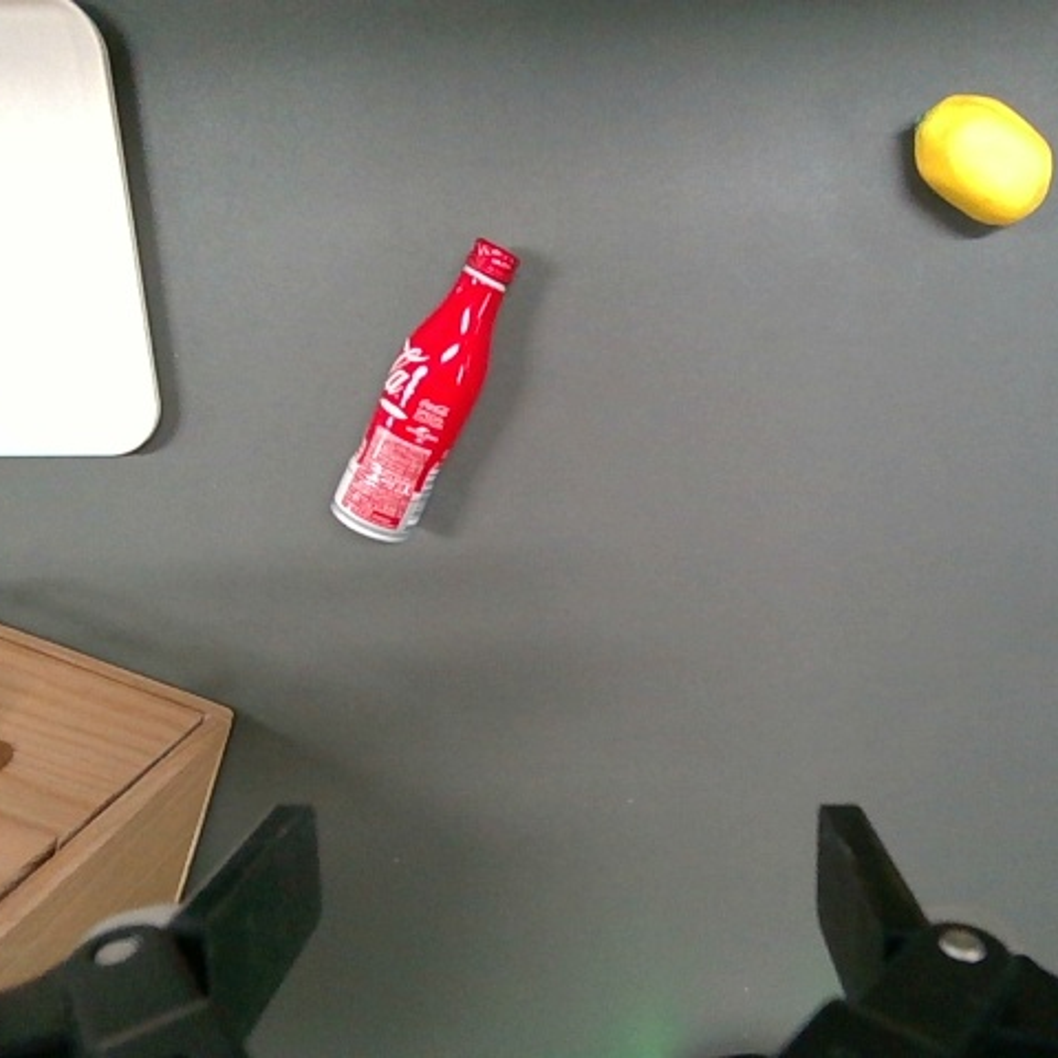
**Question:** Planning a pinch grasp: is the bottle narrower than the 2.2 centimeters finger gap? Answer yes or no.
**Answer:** no

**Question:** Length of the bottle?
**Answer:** Maybe 18.9 centimeters.

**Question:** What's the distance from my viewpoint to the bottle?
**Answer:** The bottle sits about 48.8 centimeters away.

